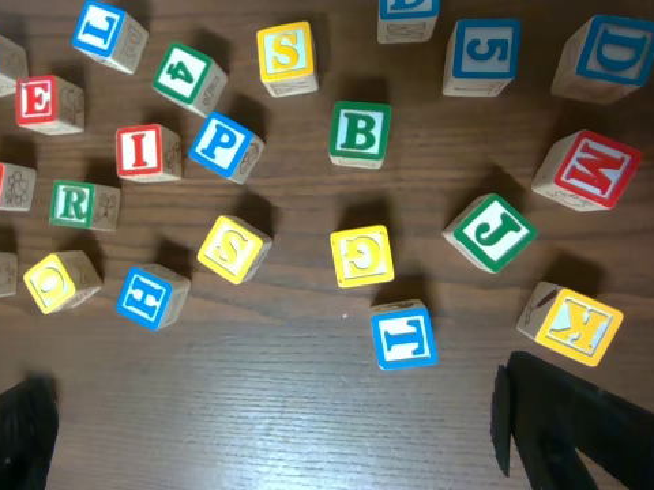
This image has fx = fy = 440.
Which side of centre, right or left, is the only one the wooden cube at (190,82) is absent from? Right
Would a rightward sideways sweep of the gripper, in the camera's view, be the direction that could clip the wooden block at (571,324)? Yes
If you listed the objects in the order a Hebrew reader scans a line, which comes first, the wooden block at (571,324) or the wooden cube at (190,82)? The wooden block
